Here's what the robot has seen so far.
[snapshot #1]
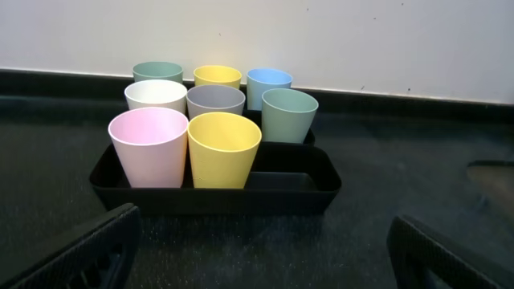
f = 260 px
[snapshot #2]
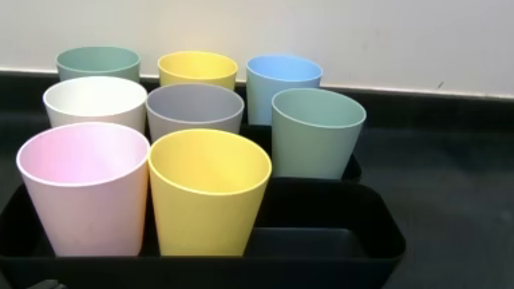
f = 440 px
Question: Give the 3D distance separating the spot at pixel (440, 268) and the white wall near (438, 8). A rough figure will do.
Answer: Close to 300 mm.

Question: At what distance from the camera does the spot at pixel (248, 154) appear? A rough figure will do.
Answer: It's roughly 299 mm from the lens.

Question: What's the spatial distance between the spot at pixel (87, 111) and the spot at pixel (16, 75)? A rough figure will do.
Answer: They're about 182 mm apart.

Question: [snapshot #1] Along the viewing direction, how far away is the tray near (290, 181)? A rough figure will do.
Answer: Looks like 353 mm.

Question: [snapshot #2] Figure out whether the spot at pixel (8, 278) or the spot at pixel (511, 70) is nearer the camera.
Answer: The spot at pixel (8, 278).

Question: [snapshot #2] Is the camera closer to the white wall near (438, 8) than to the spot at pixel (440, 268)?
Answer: No

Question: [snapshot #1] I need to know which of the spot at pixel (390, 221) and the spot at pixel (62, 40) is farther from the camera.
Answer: the spot at pixel (62, 40)

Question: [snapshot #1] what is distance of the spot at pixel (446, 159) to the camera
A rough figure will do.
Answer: The camera is 444 mm from the spot at pixel (446, 159).

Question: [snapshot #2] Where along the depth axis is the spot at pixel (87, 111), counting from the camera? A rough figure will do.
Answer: Around 373 mm.

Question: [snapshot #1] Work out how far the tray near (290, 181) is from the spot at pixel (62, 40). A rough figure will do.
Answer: Straight line: 464 mm.

